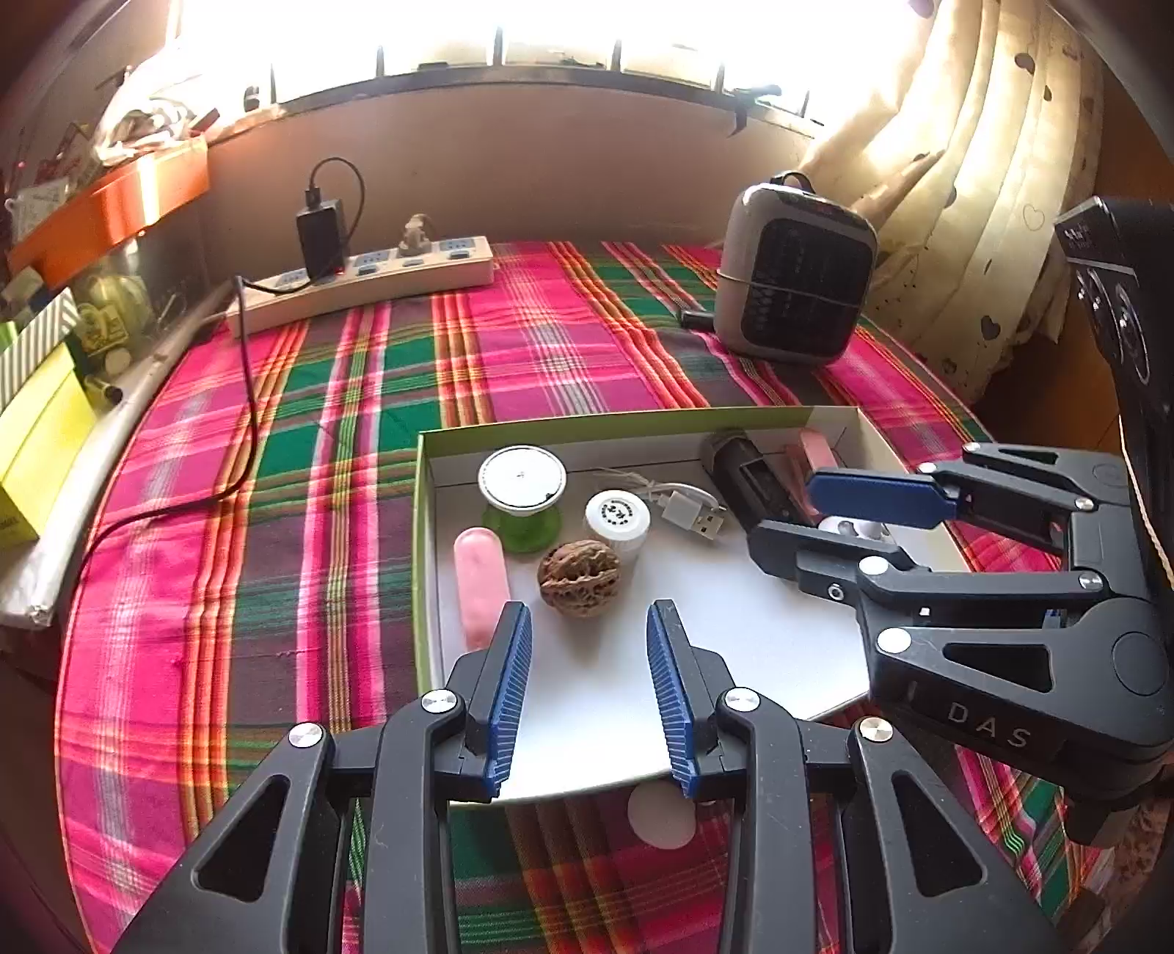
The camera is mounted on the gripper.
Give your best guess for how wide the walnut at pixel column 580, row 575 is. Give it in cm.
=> 3.0 cm
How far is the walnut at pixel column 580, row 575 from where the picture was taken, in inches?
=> 6.2 in
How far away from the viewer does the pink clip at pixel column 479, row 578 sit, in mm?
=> 152 mm
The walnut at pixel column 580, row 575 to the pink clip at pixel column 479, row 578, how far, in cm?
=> 3.5 cm
